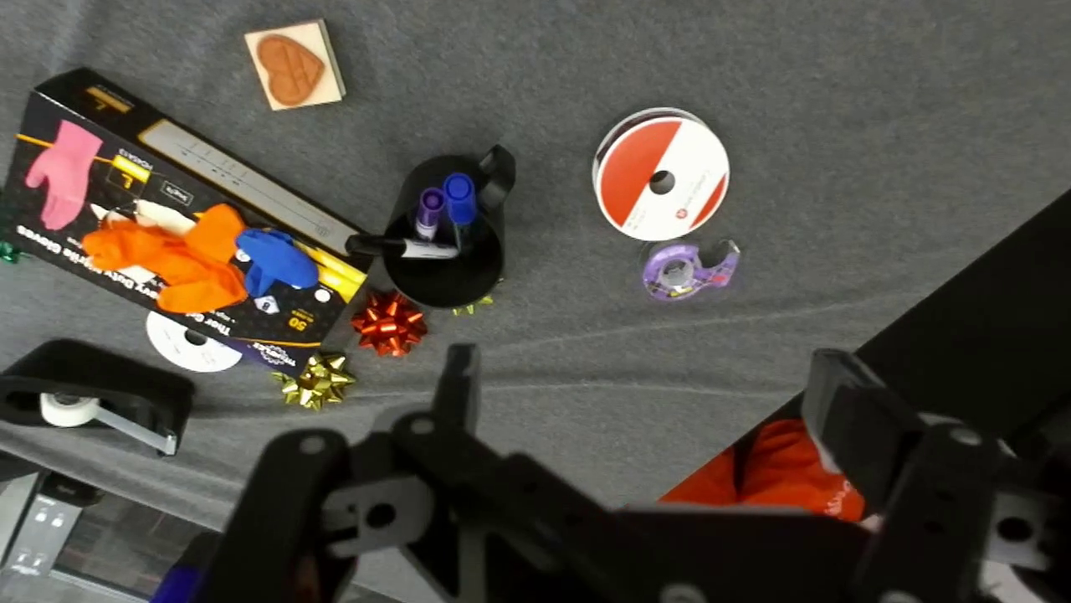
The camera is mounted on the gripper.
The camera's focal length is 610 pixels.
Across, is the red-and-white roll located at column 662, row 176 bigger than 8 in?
No.
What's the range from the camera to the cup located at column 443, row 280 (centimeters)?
About 44.7 cm.
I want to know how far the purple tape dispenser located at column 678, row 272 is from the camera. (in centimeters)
Maybe 51.9 cm.
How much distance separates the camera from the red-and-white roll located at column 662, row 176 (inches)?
That's 18.5 in.
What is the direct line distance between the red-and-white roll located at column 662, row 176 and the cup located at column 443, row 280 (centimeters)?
My estimate is 18.4 cm.
